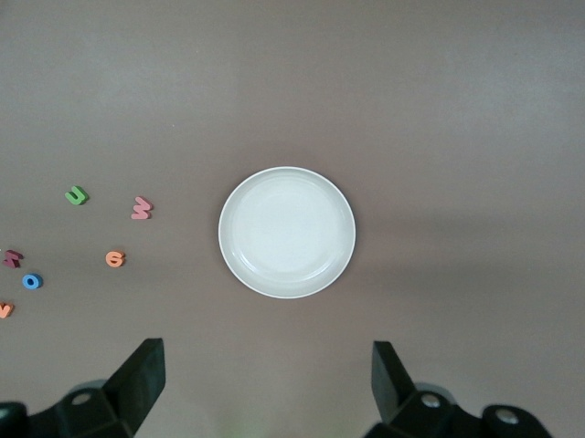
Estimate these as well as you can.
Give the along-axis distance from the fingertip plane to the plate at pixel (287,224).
36.9 centimeters
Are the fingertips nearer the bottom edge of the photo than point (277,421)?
no
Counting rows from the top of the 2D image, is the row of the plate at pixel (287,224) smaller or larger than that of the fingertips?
smaller
